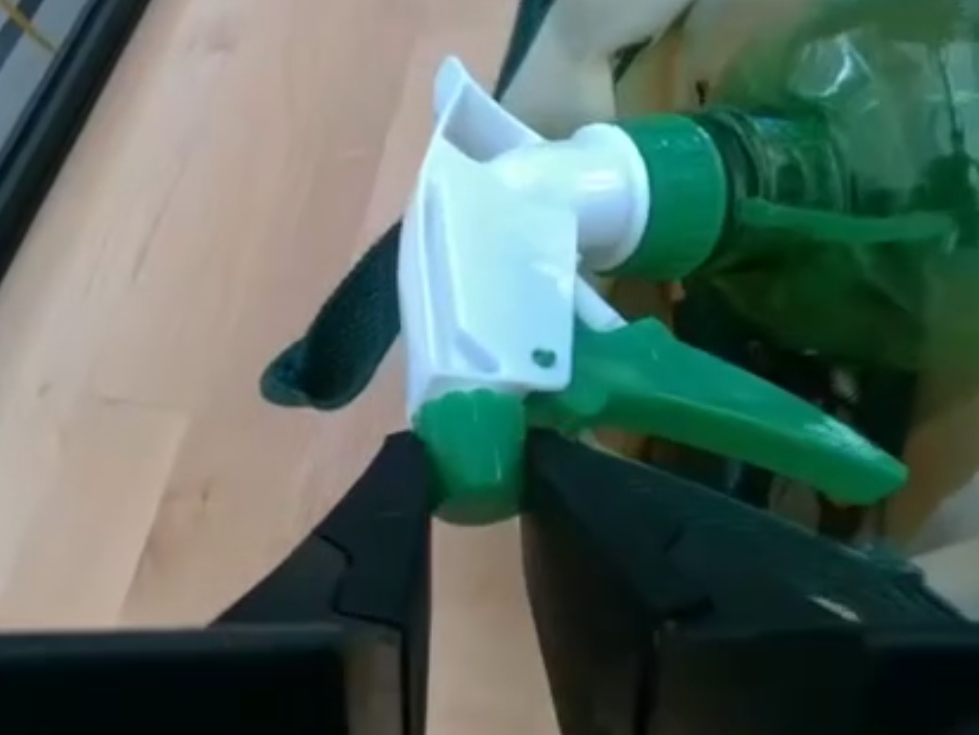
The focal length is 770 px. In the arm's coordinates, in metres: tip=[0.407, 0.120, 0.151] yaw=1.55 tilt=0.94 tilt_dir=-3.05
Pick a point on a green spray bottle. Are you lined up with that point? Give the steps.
Green spray bottle: pixel (909, 107)
Going straight down, the gripper lands at: (463, 458)
Gap right in the picture ≈ 0.085 m
Gap up in the picture ≈ 0.065 m
Picture right, in the arm's axes = (cos(yaw), sin(yaw)) = (cos(1.55), sin(1.55)) = (0.021, 1.000)
Picture up, in the arm's axes = (-sin(yaw), cos(yaw)) = (-1.000, 0.021)
Move = gap right × picture right + gap up × picture up = 0.085 × (0.021, 1.000) + 0.065 × (-1.000, 0.021) = (-0.063, 0.086) m
New position = tip + move = (0.407, 0.120) + (-0.063, 0.086) = (0.344, 0.206) m
Distance to move = √((-0.063)² + 0.086²) = 0.107 m
Lined up (within 0.02 m)? 0.107 ≥ 0.02, so no
